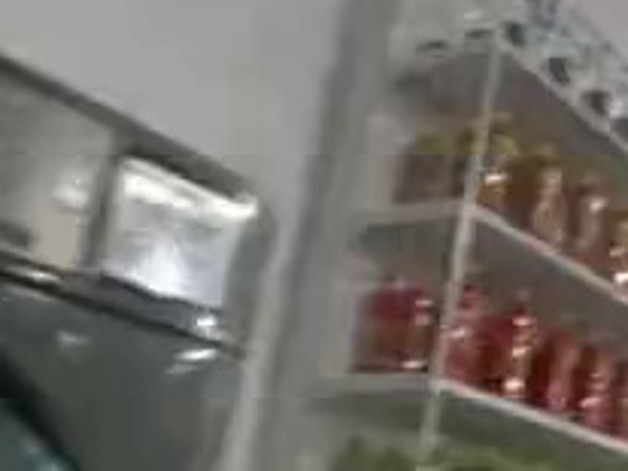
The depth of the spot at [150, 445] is 77 cm.
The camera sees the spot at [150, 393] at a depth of 77 cm.
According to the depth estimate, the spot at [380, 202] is 209 cm from the camera.
